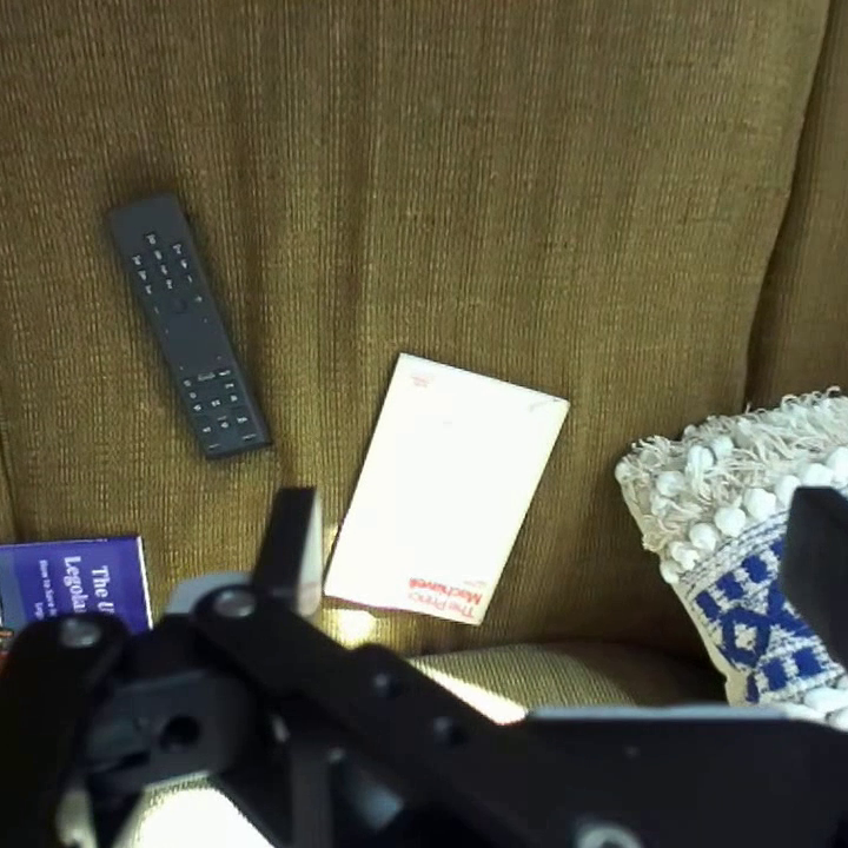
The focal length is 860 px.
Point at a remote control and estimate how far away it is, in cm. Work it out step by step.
Pixel: (148, 227)
Endpoints: (136, 201), (235, 452)
Apparent size = √((235 - 136)² + (452 - 201)²) = 270 px
Actual size ≈ 17.2 cm
Depth = focal length · actual size / apparent size = 860 · 17.2 / 270 = 54.8 cm
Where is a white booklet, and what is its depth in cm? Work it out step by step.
Pixel: (468, 428)
Endpoints: (363, 468), (520, 522)
Apparent size = √((520 - 363)² + (522 - 468)²) = 166 px
Actual size ≈ 12.3 cm
Depth = focal length · actual size / apparent size = 860 · 12.3 / 166 = 63.7 cm
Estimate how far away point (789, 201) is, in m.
0.581
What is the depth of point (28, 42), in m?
0.494
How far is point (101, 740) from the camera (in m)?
0.098
